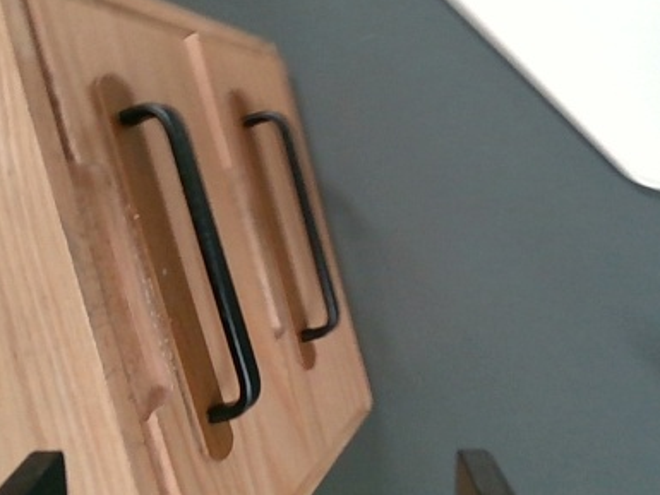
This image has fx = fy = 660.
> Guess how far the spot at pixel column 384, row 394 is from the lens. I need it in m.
0.603
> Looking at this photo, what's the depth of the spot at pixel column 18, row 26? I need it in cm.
28.2
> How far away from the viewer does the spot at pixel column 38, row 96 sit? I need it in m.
0.284
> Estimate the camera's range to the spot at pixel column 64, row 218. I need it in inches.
11.0
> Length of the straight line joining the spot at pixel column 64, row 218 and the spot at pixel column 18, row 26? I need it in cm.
8.8
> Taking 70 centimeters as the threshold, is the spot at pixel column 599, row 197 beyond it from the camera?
No.
